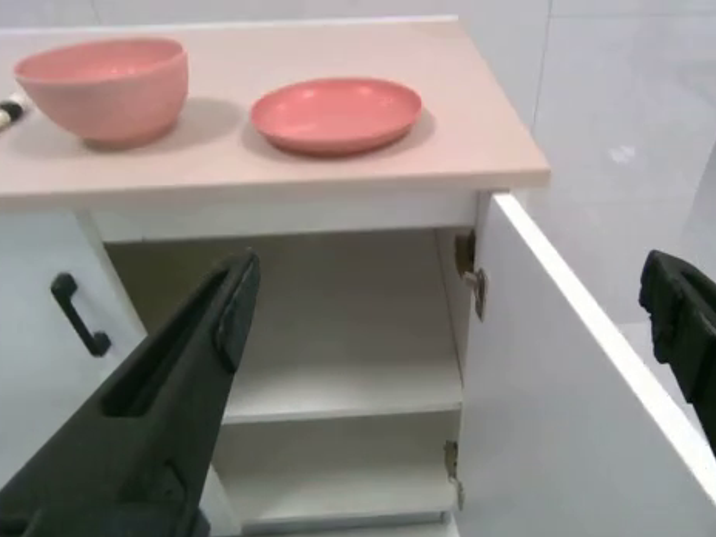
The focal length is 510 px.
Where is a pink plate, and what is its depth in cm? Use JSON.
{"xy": [337, 116], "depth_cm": 52.2}
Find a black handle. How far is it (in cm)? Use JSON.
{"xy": [97, 341], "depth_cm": 51.8}
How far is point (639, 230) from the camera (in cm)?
124.9
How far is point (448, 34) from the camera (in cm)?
79.0
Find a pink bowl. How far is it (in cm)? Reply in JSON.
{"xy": [107, 85], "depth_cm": 41.2}
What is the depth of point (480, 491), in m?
0.629
